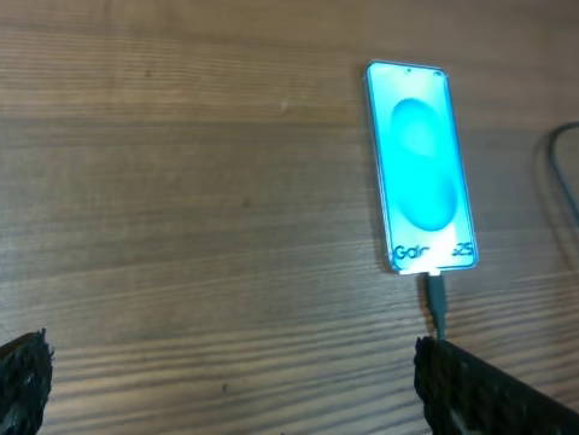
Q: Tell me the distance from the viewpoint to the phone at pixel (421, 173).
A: That's 26.7 centimeters.
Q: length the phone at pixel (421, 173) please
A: 14.6 centimeters or so.
